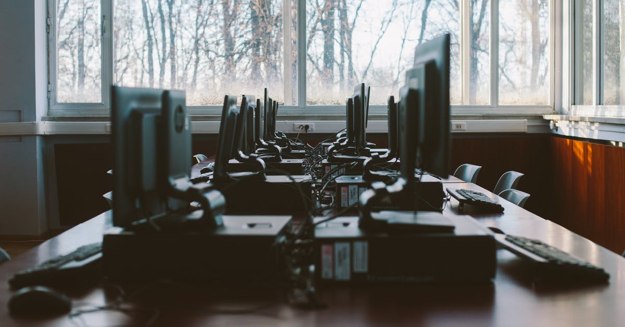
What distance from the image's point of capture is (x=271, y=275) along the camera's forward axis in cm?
135

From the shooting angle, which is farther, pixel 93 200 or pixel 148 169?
pixel 93 200

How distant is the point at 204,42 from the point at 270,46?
0.64 metres

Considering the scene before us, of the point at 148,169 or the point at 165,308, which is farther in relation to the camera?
the point at 148,169

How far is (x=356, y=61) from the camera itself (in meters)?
5.69

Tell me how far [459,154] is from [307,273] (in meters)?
4.44

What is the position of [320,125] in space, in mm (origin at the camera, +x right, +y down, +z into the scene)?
(77, -363, 5539)

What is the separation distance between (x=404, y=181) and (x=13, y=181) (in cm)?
475

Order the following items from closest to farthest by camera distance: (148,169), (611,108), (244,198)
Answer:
1. (148,169)
2. (244,198)
3. (611,108)

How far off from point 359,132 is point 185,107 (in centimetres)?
159

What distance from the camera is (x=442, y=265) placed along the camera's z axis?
134 cm

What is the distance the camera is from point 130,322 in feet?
3.75

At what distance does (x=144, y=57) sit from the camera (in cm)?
564

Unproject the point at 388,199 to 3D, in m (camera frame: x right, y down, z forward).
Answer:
(0.20, 0.09, 1.53)

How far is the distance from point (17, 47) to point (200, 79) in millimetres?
1641

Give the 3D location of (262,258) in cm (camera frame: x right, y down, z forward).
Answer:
(-12, 22, 135)

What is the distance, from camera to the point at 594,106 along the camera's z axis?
4848 millimetres

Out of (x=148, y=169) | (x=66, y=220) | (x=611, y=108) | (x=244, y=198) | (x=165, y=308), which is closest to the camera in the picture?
(x=165, y=308)

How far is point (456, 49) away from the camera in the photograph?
18.7 feet

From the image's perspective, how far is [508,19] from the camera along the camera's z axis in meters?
5.68

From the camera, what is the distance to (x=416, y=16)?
5660mm

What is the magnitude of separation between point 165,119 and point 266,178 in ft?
3.62

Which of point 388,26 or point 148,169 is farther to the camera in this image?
point 388,26
